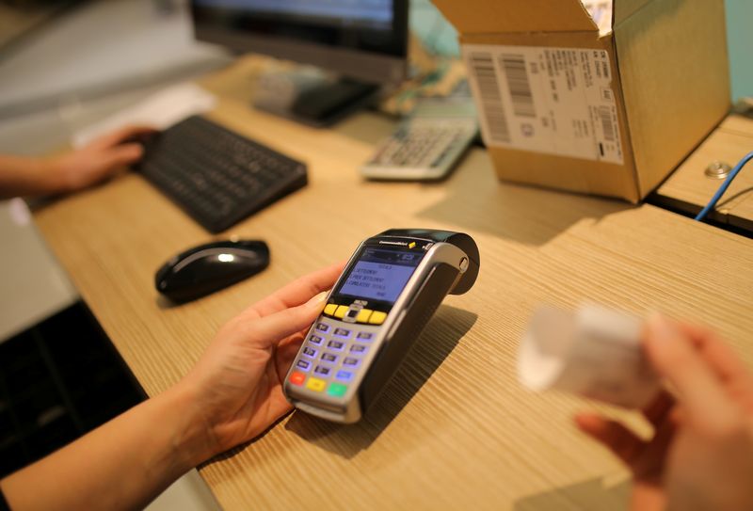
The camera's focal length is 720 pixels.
| 3D distance between the monitor stand at (312,96) and the black computer keyboard at (217,172) | 8.8 inches |
| less depth (the black computer keyboard vs the black computer mouse) | the black computer mouse |
| the black computer mouse longest dimension | 4.3 inches |
